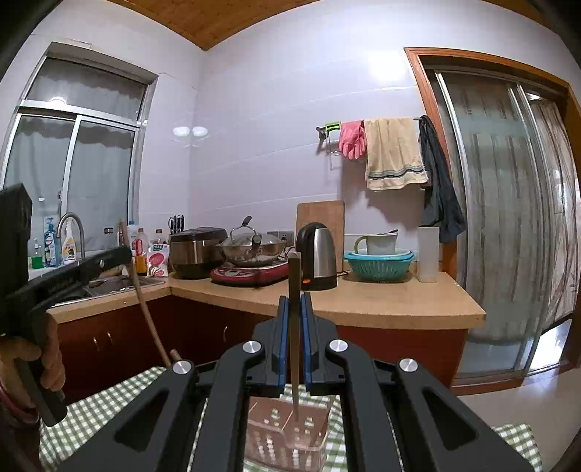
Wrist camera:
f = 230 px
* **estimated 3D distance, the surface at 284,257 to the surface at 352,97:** 95.9 cm.
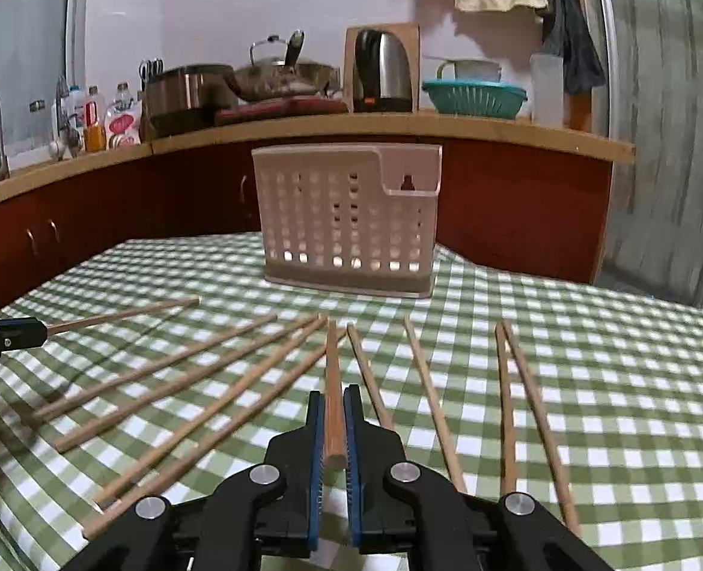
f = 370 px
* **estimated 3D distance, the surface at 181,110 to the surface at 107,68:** 68.5 cm.
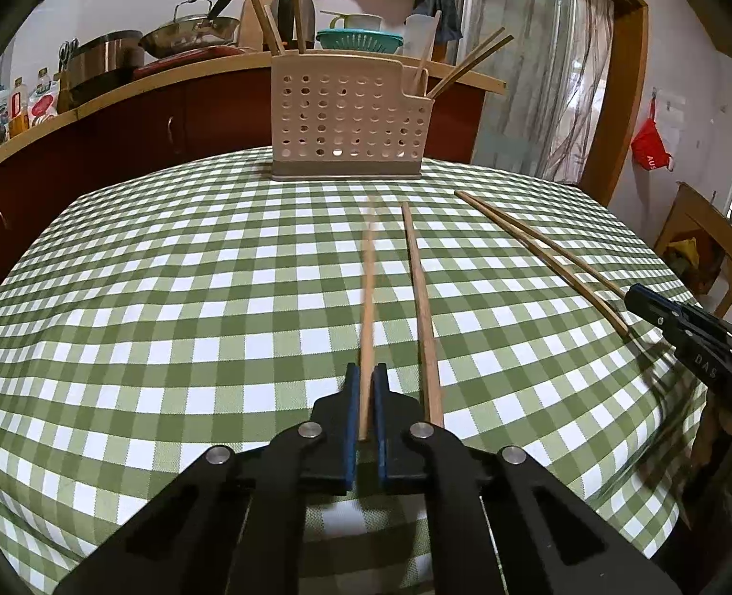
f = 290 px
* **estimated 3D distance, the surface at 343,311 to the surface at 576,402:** 14.4 cm.
